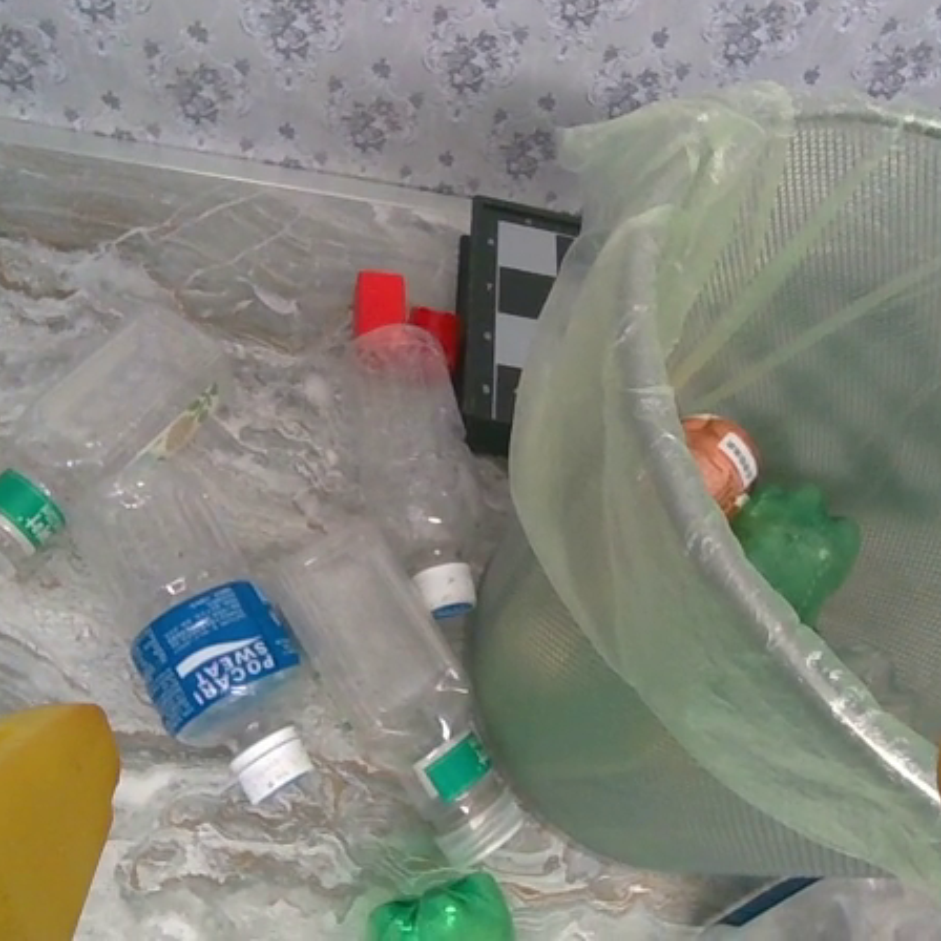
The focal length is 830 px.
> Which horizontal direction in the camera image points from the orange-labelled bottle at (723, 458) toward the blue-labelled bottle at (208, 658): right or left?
left
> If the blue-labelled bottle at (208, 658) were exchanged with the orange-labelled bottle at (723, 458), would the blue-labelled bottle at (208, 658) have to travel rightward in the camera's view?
yes
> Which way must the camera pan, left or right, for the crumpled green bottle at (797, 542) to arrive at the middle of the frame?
right
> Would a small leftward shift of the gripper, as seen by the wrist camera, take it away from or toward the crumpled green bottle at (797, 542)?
away from
